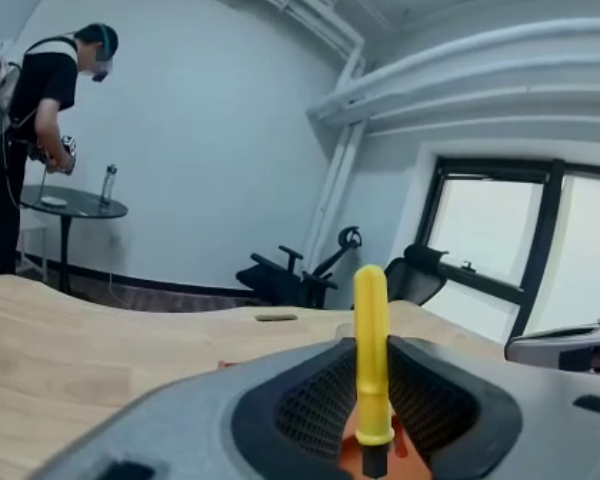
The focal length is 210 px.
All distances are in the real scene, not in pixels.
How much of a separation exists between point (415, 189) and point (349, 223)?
26.62 inches

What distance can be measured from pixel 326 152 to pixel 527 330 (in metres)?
2.284

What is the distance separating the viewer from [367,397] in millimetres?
87

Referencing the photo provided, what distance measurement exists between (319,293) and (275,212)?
0.992 metres

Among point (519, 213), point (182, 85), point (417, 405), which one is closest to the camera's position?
point (417, 405)

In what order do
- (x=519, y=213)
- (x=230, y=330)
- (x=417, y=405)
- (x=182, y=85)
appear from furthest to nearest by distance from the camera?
(x=182, y=85), (x=519, y=213), (x=230, y=330), (x=417, y=405)

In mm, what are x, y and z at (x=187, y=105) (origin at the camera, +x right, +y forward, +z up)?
(-952, 1562, 1045)

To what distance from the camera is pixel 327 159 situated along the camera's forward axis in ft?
7.196

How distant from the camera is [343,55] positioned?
5.589ft

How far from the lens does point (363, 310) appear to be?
9.9 cm

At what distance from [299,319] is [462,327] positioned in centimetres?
65.5

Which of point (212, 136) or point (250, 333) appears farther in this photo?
point (212, 136)

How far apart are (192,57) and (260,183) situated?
1234mm

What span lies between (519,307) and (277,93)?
2.505 m

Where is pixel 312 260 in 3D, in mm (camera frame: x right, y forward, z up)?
(102, 1903, -182)

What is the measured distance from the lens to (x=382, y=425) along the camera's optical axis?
80 millimetres

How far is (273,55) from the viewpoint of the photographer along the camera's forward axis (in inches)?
66.54

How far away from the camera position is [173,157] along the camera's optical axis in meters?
1.642

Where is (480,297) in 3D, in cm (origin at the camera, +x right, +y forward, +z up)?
(112.6, 104.5, -39.7)

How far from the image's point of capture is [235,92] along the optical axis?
167.6 centimetres

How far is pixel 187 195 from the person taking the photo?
5.786 ft

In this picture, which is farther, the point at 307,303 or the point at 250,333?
the point at 307,303

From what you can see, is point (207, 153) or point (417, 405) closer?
point (417, 405)
